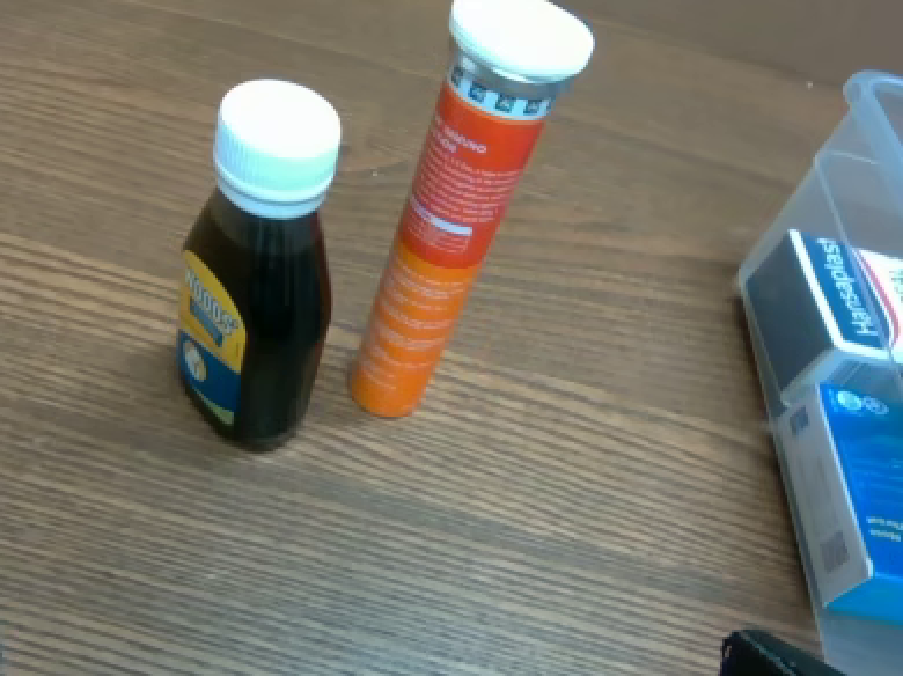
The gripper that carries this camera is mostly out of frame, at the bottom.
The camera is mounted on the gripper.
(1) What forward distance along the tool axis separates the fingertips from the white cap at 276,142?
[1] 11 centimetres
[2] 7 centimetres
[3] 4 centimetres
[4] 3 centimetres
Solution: [1] 11 centimetres
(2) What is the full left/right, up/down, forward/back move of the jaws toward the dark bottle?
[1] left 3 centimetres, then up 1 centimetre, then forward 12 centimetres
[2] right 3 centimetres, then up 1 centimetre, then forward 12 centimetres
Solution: [1] left 3 centimetres, then up 1 centimetre, then forward 12 centimetres
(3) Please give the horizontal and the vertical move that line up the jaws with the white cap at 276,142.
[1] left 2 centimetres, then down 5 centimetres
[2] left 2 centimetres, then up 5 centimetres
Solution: [2] left 2 centimetres, then up 5 centimetres
